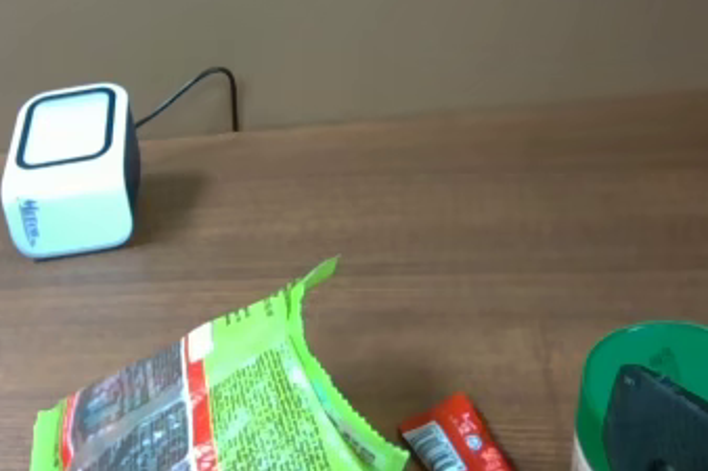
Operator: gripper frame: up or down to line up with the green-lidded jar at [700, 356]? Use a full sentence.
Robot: To aim directly at the green-lidded jar at [700, 356], the end effector must shift, in its own frame, down.
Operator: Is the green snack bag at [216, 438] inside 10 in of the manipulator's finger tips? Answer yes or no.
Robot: Yes
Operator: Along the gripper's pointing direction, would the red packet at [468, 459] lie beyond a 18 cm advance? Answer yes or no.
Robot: No
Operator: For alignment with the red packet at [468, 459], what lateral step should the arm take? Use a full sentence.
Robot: Measured sideways from the fingers, the position of the red packet at [468, 459] is 7.7 cm right.
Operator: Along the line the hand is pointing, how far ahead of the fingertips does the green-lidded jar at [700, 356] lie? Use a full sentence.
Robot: The green-lidded jar at [700, 356] lies ahead of the gripper tips, along the gripper axis, by 9.7 cm.
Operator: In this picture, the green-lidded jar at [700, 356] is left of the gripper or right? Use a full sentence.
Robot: From the hand's current position, the green-lidded jar at [700, 356] is to the right.
